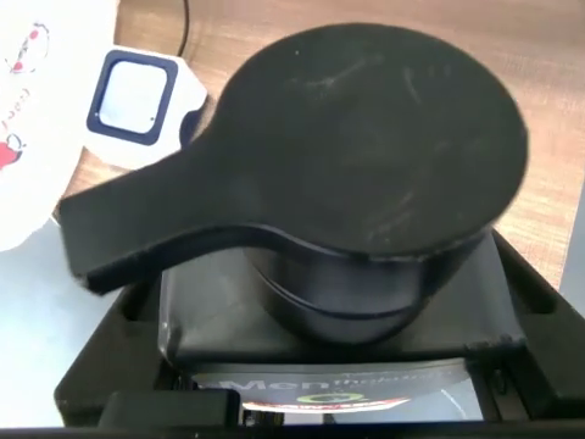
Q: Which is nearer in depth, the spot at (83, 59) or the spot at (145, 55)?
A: the spot at (145, 55)
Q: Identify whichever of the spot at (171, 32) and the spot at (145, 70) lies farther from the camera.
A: the spot at (171, 32)
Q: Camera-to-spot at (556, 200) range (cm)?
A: 35.2 cm
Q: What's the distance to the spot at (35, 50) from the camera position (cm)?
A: 48.1 cm
